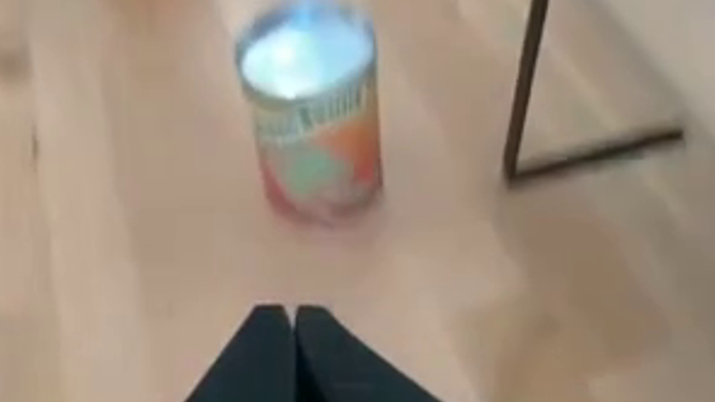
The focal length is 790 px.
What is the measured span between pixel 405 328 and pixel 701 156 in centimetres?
18.7

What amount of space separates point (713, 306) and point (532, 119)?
0.139 meters

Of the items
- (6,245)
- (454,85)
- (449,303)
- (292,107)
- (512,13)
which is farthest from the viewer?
(512,13)

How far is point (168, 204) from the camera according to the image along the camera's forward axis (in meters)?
0.442

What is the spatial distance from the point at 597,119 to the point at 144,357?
28.2 cm

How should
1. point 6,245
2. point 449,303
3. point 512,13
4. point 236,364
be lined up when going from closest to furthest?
1. point 236,364
2. point 449,303
3. point 6,245
4. point 512,13

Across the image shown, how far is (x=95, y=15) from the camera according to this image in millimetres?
561

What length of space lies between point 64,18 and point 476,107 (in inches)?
12.22

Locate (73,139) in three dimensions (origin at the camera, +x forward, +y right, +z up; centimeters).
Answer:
(48.0, -18.2, 4.0)

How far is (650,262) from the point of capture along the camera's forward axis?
0.406 meters

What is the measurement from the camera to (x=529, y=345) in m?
0.381

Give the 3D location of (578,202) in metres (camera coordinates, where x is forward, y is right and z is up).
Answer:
(0.431, 0.111, -0.001)

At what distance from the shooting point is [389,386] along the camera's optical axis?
78 millimetres

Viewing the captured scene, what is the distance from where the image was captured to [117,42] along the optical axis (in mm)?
540

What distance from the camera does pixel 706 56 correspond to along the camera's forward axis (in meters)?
0.281

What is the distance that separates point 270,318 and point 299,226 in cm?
33.6

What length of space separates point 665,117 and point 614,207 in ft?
0.239

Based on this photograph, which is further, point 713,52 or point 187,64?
point 187,64

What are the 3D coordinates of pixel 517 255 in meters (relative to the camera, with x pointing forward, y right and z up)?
(0.412, 0.077, -0.027)

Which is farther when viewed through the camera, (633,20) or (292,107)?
(292,107)

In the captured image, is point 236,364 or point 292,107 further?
point 292,107

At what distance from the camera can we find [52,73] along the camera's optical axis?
522 millimetres

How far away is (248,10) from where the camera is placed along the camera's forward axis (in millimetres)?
551
